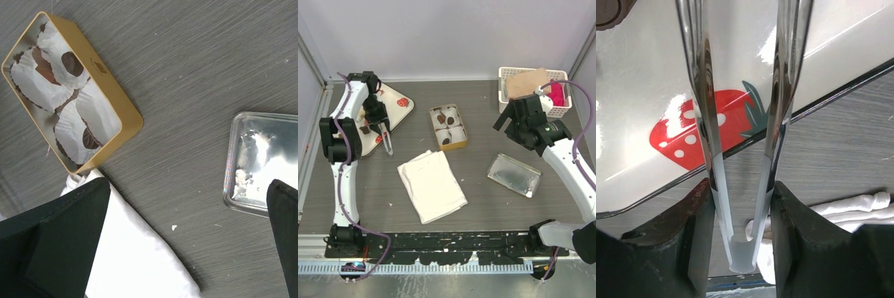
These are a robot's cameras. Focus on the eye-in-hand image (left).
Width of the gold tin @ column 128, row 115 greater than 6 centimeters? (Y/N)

Y

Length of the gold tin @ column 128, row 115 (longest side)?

That's around 20.4 centimeters.

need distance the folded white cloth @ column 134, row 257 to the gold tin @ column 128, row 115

Around 20.1 centimeters.

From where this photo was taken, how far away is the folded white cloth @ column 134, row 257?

I'd estimate 39.6 centimeters.

